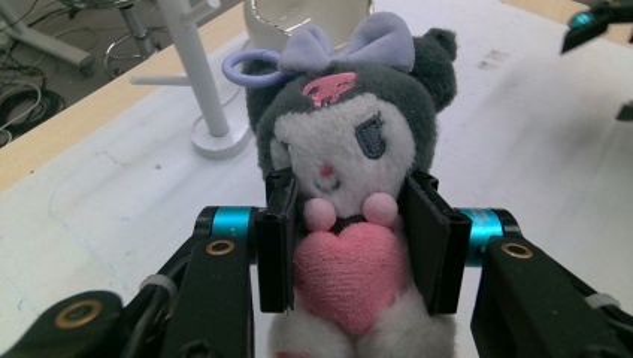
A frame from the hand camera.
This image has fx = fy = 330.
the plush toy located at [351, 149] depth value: 0.09 meters
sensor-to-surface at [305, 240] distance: 0.09 meters
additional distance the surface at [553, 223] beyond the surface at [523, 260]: 0.23 meters
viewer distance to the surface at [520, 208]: 0.30 meters
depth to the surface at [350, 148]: 0.09 meters
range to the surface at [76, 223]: 0.29 meters
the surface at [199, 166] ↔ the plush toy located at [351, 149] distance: 0.26 meters
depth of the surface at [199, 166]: 0.32 meters
